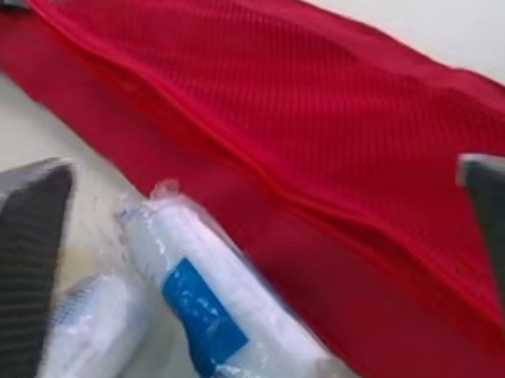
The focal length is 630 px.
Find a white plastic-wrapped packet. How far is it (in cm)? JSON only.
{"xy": [250, 345], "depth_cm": 20.5}
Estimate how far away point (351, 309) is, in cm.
23.2
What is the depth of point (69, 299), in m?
0.225
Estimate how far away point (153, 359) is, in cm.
22.9
